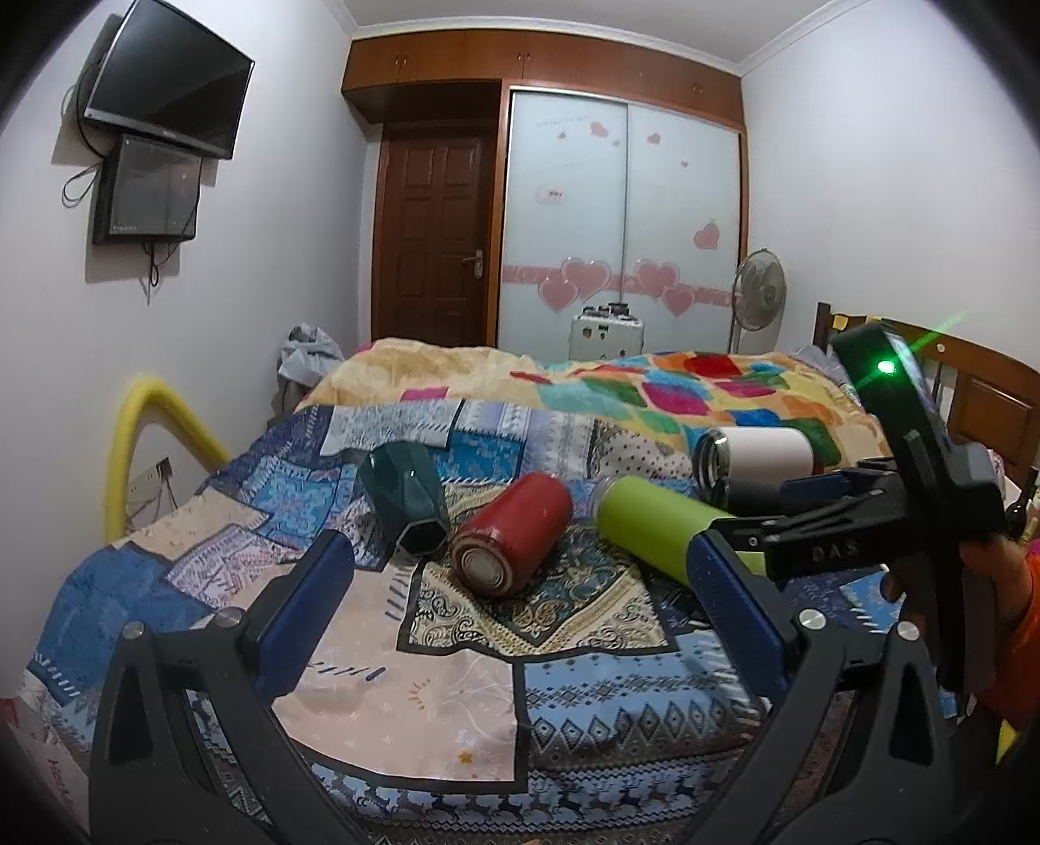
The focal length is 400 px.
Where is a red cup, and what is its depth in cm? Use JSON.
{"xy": [511, 535], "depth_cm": 25.6}
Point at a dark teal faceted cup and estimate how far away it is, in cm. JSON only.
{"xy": [403, 497], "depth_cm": 30.1}
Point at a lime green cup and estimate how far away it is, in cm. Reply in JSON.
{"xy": [657, 530], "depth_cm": 27.8}
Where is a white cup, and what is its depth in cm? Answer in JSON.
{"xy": [754, 455], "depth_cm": 36.9}
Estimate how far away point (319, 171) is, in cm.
171.1
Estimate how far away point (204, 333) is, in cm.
105.6
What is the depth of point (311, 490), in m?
0.566
